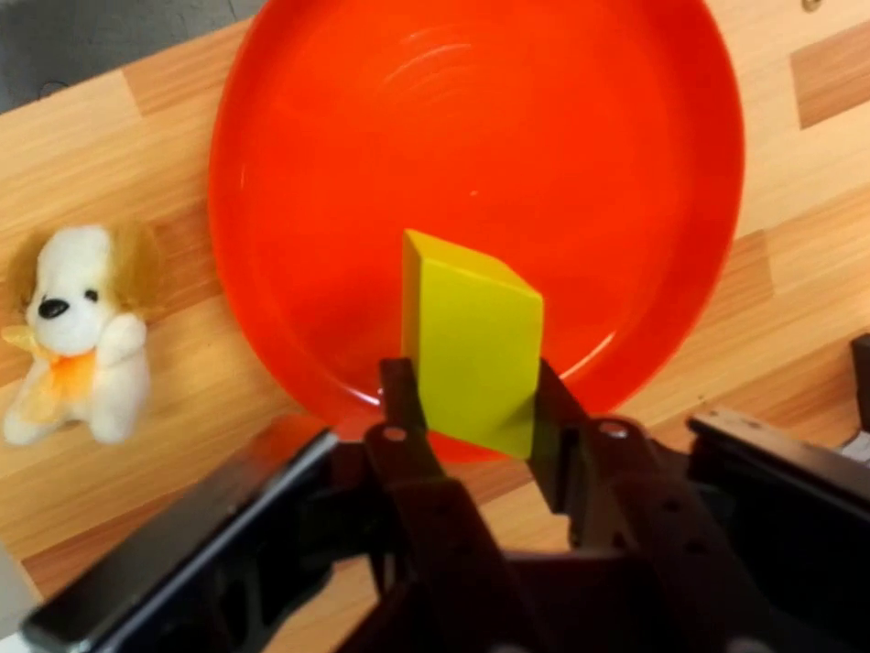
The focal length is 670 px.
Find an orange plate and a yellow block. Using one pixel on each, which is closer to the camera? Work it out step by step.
Orange plate: pixel (473, 138), depth: about 21.9 cm
Yellow block: pixel (481, 352), depth: about 15.6 cm
Depths: 15.6 < 21.9
Closer to the camera: yellow block
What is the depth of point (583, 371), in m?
0.242
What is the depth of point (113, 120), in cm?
21.1
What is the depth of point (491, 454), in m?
0.240
